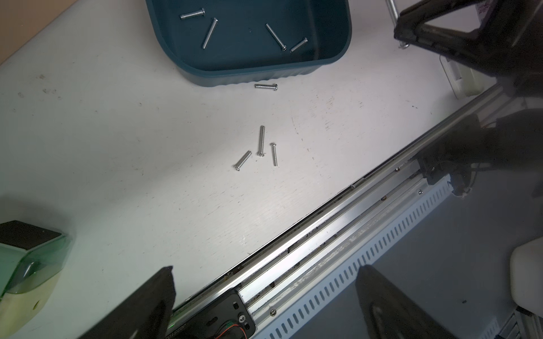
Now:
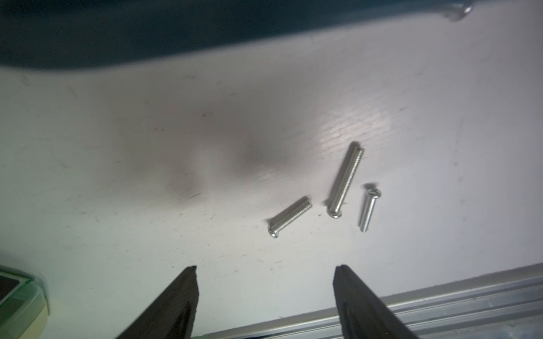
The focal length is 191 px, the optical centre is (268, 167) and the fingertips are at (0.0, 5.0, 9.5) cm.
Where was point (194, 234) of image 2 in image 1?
[196, 179]
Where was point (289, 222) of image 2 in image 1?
[243, 164]
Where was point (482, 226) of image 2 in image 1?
[321, 160]
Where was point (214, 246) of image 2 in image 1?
[206, 186]
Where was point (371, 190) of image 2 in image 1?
[273, 144]
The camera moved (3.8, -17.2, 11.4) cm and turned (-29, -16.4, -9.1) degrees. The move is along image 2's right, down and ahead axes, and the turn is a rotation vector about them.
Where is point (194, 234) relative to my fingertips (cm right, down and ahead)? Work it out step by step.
Same point in image 1: (196, 179)
Lens distortion: small
With the camera's turn undone = (196, 179) rotated by (29, 16.4, 9.1) degrees = (257, 70)
Parallax in y = 70 - 234 = -164 px
Pixels from centre = 70 - 167 = -97 px
Depth = (focal length * move down - pixels from centre * move ahead) / parallax = (191 * (-17.2) - (-97) * 11.4) / (-164) = (-3285.2 - (-1105.8)) / (-164) = -2179.4 / (-164) = 13.3 cm
Right of the camera ≈ -5.2 cm
Down from the camera ≈ 4.4 cm
From the fingertips = (right, down, depth) - fingertips = (-5.2, 4.4, 13.3) - (0.0, 5.0, 9.5) = (-5.2, -0.6, 3.8) cm
Would closing now pinch that exact spot? no
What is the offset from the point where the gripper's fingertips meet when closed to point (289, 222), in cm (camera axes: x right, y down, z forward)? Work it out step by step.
Same point in image 1: (243, 164)
Lens distortion: small
With the camera's turn undone = (243, 164) rotated by (29, 16.4, 9.1) degrees = (309, 57)
Parallax in y = 57 - 222 = -165 px
Pixels from centre = 57 - 167 = -110 px
Depth = (focal length * move down - pixels from centre * move ahead) / parallax = (191 * (-17.2) - (-110) * 11.4) / (-165) = (-3285.2 - (-1254)) / (-165) = -2031.2 / (-165) = 12.3 cm
Right of the camera ≈ 1.3 cm
Down from the camera ≈ 3.4 cm
From the fingertips = (right, down, depth) - fingertips = (1.3, 3.4, 12.3) - (0.0, 5.0, 9.5) = (1.3, -1.6, 2.8) cm
Would closing now pinch that exact spot? no
